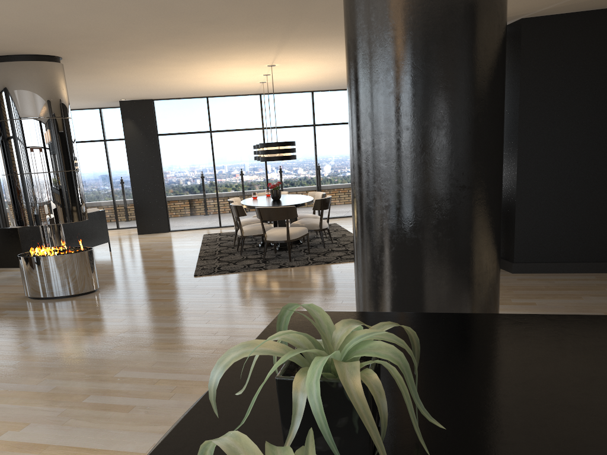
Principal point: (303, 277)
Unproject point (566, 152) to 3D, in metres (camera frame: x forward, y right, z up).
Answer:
(5.65, 2.84, 1.35)

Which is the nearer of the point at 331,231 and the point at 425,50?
the point at 425,50

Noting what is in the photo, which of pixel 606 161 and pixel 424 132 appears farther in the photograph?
pixel 606 161

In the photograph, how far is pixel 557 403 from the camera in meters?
0.98

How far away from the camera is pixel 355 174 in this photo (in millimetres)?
2499

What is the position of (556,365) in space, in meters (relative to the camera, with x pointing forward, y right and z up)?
(1.14, 0.55, -0.19)

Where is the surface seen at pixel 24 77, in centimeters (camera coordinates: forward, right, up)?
(568, -303, 217)

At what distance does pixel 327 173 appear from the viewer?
37.8ft

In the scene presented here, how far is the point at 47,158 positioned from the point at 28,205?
23.3 inches

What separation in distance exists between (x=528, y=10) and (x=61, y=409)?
5443 mm

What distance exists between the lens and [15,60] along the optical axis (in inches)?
222

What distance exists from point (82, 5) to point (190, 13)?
0.86m

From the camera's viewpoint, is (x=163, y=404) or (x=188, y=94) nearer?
(x=163, y=404)

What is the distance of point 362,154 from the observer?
2430 millimetres

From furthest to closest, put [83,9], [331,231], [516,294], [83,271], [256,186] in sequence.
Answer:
1. [256,186]
2. [331,231]
3. [83,271]
4. [516,294]
5. [83,9]

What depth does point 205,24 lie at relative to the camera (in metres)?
4.85

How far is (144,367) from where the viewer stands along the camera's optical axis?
4.05 metres

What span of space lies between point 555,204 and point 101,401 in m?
5.02

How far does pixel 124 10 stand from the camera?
424 centimetres

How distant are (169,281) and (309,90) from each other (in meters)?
6.01

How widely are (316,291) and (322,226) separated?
101 inches

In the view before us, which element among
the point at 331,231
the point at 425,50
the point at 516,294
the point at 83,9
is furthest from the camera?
the point at 331,231

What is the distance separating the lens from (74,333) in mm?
4970
